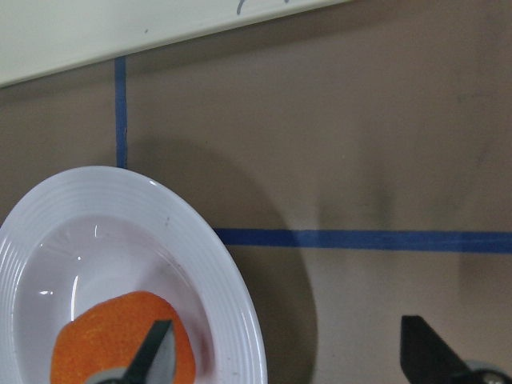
* **vertical error from the gripper axis to the plate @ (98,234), wrist view:** 2.1 cm up
* **the plate approach depth from the jaw tips:** 8.3 cm
* **end effector lateral offset to the plate:** 11.5 cm left
